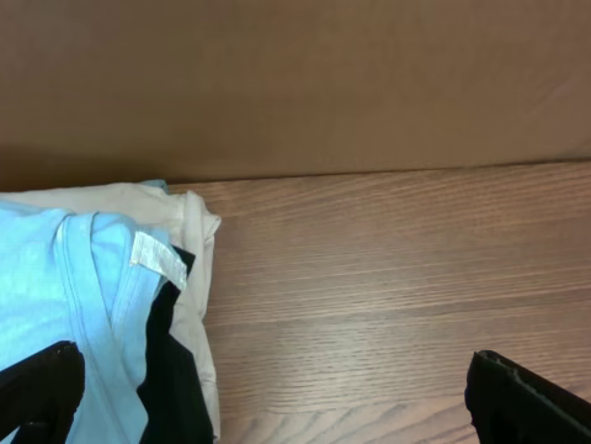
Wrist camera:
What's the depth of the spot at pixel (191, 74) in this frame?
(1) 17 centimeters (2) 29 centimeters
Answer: 2
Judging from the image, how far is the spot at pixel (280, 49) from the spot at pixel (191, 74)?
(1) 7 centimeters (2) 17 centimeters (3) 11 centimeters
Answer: 1
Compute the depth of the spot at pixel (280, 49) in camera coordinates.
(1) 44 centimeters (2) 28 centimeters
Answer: 2
